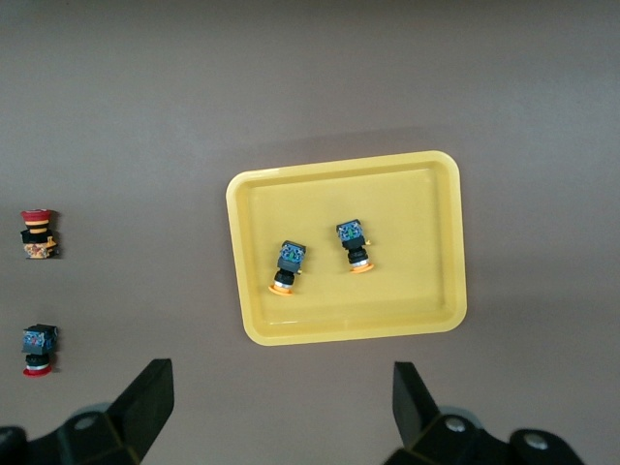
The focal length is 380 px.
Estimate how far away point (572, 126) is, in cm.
52.8
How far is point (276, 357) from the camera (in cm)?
60.2
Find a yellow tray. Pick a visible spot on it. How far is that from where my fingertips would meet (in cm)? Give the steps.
Where the fingertips would meet: at (287, 370), depth ≈ 16.4 cm
Yellow tray: at (403, 198), depth ≈ 55.7 cm
Forward = object depth - fingertip depth = 55.7 - 16.4 = 39.3 cm
Right of the fingertips ≈ 14.6 cm
Down from the fingertips ≈ -11.3 cm
Distance = √(forward² + right² + down²) = √(39.3² + 14.6² + (-11.3)²) = 43.4 cm
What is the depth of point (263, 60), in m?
0.55
